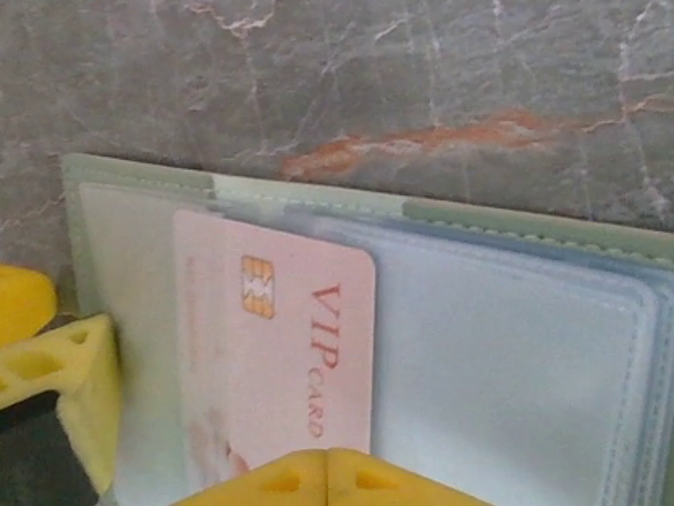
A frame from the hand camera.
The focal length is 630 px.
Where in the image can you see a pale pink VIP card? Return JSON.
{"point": [277, 337]}

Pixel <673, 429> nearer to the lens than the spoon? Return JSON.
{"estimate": null}

